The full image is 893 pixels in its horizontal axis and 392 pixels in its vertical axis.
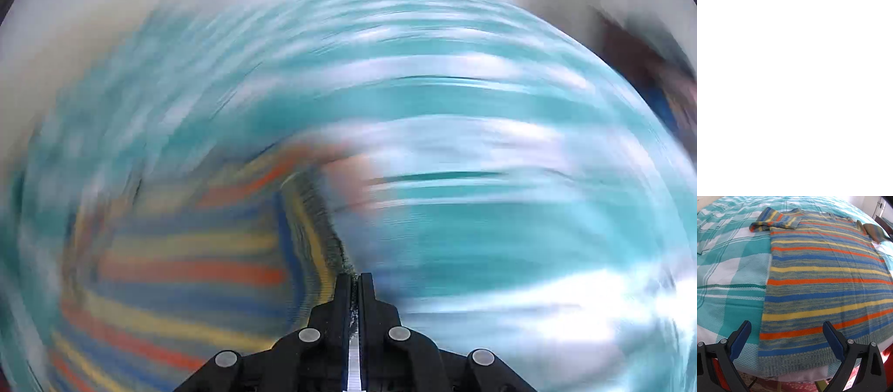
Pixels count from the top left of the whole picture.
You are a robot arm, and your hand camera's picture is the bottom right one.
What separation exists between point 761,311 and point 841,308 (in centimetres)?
12.9

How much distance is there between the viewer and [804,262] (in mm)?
172

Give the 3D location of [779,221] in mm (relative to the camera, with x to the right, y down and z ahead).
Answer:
(-46, -242, 239)

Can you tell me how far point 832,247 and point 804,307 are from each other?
0.17 meters

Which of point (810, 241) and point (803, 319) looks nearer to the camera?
point (803, 319)

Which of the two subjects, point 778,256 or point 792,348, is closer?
point 792,348

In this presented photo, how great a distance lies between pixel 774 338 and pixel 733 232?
0.36 metres

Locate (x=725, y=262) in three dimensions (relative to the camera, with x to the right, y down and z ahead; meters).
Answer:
(-0.173, -0.082, 0.176)

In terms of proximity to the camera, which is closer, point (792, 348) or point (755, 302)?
point (792, 348)

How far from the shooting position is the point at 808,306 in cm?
14.0

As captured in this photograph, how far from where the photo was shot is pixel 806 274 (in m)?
0.16

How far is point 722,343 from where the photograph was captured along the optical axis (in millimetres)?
55

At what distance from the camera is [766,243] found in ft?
0.65

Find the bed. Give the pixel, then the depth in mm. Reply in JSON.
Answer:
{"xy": [717, 268], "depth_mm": 168}

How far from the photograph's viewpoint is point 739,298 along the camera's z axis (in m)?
0.14

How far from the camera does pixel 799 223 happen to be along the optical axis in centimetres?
24.4

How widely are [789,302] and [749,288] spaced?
7.3cm

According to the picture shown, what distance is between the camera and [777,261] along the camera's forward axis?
16.9 cm

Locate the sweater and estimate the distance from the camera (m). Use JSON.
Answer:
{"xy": [825, 286], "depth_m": 0.154}
